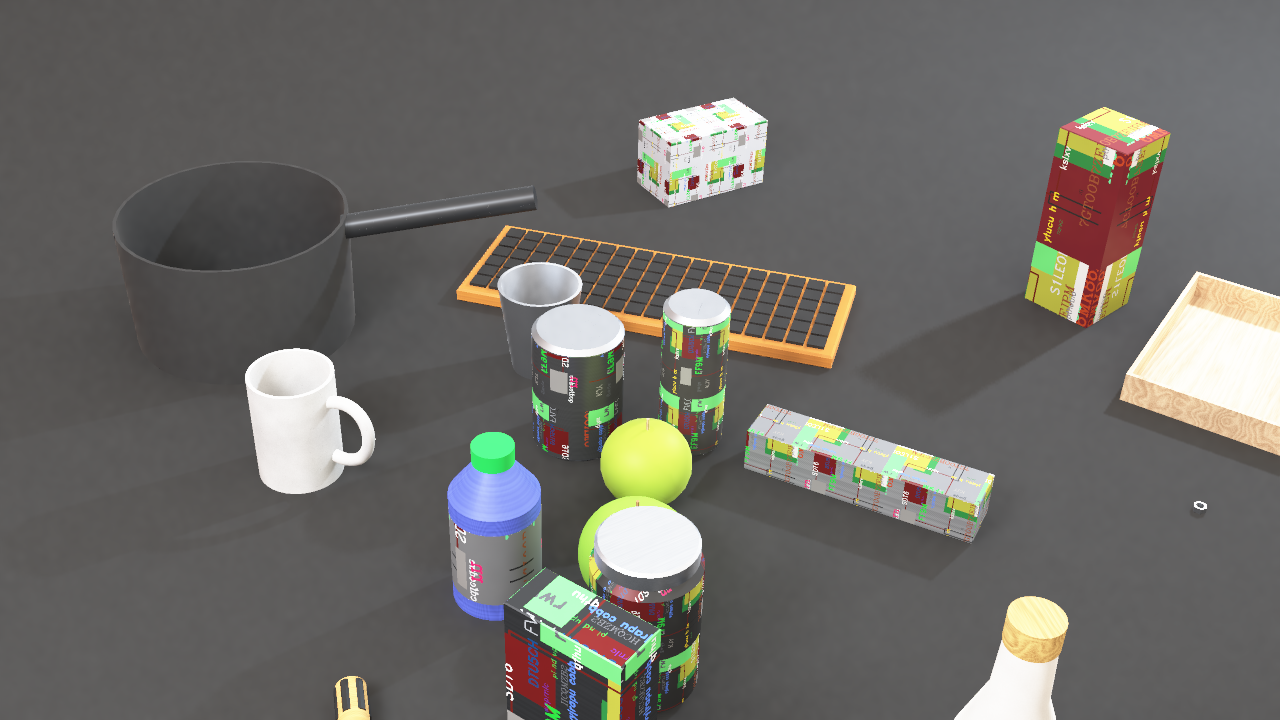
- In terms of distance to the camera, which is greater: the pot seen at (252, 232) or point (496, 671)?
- The pot seen at (252, 232).
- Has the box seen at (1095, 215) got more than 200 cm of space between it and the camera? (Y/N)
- N.
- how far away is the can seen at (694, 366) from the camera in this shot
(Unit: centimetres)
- Approx. 115.8 cm.
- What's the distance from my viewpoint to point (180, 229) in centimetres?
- Approx. 137.6 cm.
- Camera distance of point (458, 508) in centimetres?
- Approx. 100.8 cm.
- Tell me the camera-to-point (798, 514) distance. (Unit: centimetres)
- Approx. 115.7 cm.
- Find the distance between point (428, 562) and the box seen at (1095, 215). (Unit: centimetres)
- Approx. 67.6 cm.
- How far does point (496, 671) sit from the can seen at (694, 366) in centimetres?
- Approx. 29.0 cm.
